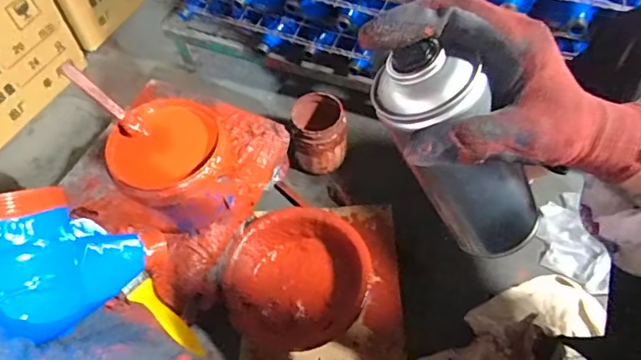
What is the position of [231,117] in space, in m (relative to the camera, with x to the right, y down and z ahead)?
(-0.140, -0.098, 0.809)

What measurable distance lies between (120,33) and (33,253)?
1041 millimetres

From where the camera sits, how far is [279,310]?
79.8 cm

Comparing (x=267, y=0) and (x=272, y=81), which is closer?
(x=267, y=0)

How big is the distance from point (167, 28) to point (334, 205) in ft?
1.624

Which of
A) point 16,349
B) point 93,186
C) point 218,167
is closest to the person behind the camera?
point 16,349

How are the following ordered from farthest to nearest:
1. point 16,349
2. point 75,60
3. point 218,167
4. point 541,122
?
point 75,60 > point 218,167 > point 541,122 > point 16,349

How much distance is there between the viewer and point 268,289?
2.673ft

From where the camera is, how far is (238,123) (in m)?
0.804

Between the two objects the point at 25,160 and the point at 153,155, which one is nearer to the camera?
the point at 153,155

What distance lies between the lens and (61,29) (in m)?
1.053

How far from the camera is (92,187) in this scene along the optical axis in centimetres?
73.9

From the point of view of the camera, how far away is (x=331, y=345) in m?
0.782

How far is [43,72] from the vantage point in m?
1.052

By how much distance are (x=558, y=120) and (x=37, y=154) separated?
3.429ft

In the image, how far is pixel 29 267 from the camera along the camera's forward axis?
0.864 feet

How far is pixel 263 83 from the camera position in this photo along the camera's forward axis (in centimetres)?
113.2

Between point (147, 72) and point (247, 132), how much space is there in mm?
477

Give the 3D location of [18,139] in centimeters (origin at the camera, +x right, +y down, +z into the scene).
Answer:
(-62.5, -8.5, 106.1)

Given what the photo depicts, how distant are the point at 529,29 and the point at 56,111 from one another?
1077 millimetres

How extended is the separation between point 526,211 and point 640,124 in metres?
0.086

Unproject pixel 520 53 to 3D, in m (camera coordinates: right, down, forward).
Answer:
(0.101, -0.064, 0.260)

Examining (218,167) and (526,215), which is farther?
(218,167)
